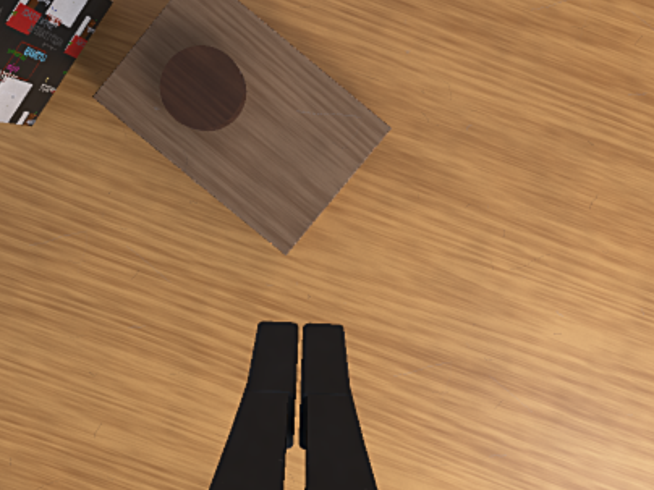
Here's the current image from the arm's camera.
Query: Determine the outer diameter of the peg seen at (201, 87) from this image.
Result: around 3.6 cm
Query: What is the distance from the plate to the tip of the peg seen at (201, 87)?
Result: around 1.5 cm
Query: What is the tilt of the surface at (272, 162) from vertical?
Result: around 90°
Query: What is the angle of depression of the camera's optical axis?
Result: around 82°
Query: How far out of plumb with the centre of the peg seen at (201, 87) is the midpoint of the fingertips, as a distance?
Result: around 9.1 cm
